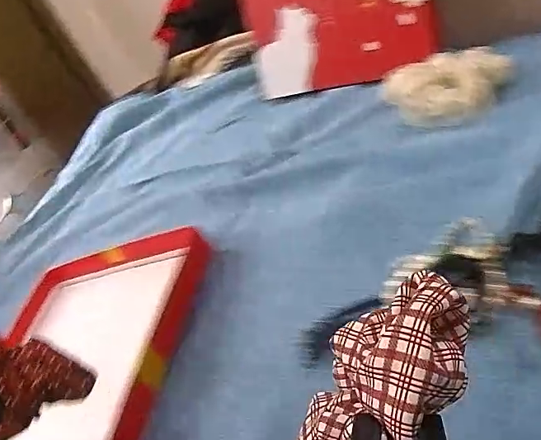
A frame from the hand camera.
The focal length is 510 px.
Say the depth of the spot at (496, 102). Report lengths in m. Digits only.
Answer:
0.427
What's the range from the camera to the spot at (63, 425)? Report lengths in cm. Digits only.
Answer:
39.5
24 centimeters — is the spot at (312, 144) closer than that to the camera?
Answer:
No
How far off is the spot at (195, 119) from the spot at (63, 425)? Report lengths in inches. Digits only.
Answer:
18.7
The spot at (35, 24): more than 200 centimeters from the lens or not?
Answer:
No
